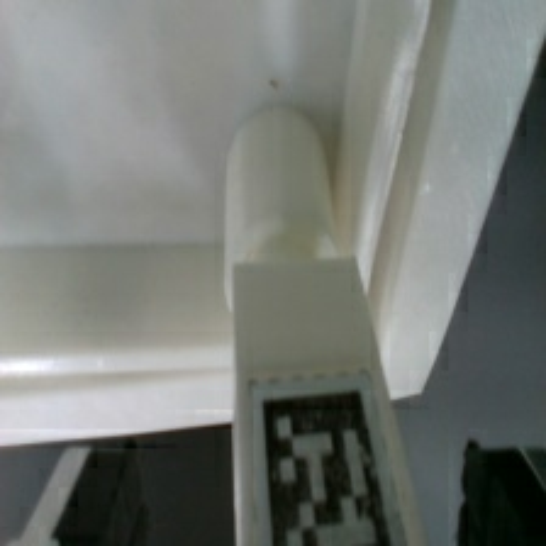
| proximity winner the spot at [137, 254] vs the spot at [166, 59] | The spot at [166, 59] |
| measured depth of the spot at [474, 101] | 88 millimetres |
| Euclidean distance the spot at [62, 157] to the spot at [137, 254] | 31 millimetres |
| the spot at [147, 113] distance to camera | 118 millimetres |
| the spot at [67, 210] depth | 134 millimetres |
| real distance the spot at [147, 113] to the spot at [93, 230] | 38 millimetres |
| the spot at [62, 157] distance to camera | 124 millimetres |
| the spot at [93, 230] z-depth | 139 millimetres |
